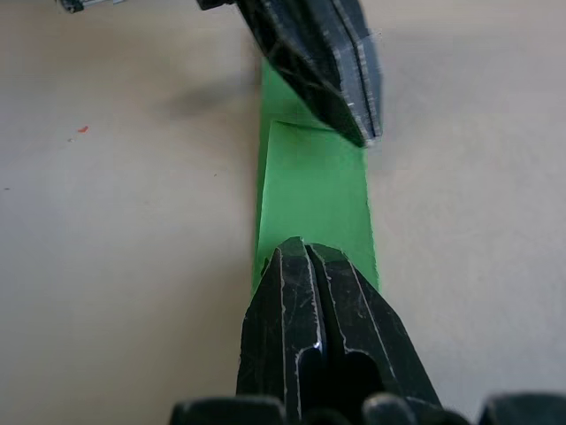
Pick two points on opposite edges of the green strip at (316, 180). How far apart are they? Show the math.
True size ≈ 3.8 cm
Edge pixels: (258, 177), (366, 183)
Apparent size = √((366 − 258)² + (183 − 177)²) = 108 px
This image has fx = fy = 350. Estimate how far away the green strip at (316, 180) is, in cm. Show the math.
Distance = focal length × true size / apparent size = 350 × 3.8 / 108 = 12.3 cm
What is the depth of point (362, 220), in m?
0.12
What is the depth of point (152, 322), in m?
0.10
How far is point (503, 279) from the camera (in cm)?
10.3
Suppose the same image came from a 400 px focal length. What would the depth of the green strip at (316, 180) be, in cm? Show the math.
Distance = focal length × true size / apparent size = 400 × 3.8 / 108 = 14.1 cm
